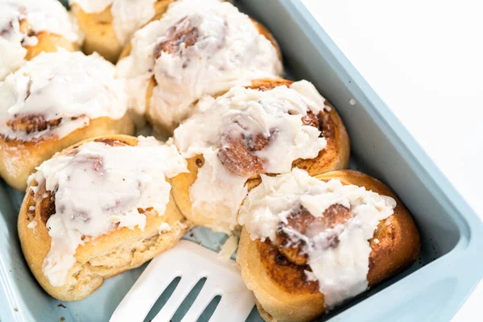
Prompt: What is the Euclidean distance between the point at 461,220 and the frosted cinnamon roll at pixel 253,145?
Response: 100 mm

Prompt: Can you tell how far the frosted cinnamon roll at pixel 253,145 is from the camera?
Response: 363 mm

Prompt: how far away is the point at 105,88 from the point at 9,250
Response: 96 mm

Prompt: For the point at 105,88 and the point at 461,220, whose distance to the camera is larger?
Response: The point at 105,88

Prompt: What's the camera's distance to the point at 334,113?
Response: 384 mm

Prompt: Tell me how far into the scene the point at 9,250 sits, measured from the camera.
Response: 371 mm

